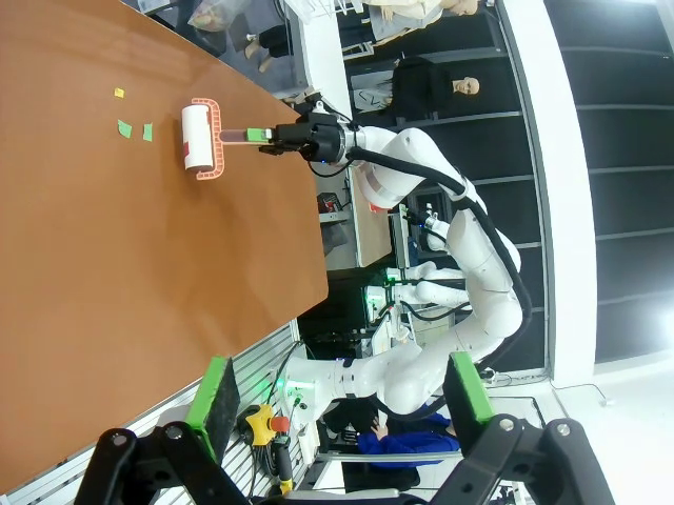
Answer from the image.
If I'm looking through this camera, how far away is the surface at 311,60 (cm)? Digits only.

119.5

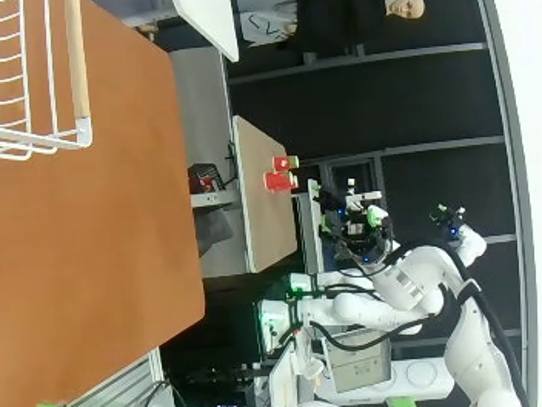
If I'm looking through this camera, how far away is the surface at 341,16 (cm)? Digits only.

317.0

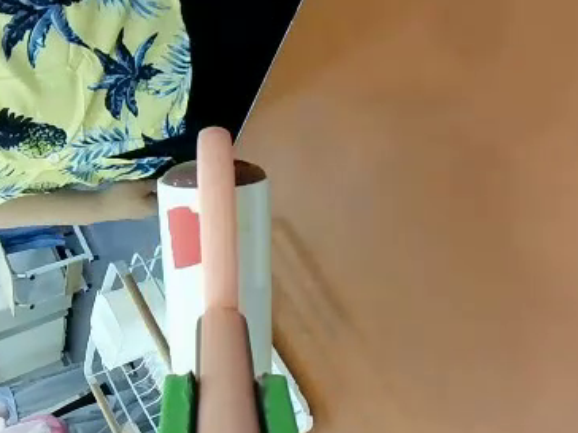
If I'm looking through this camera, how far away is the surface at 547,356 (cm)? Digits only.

40.7

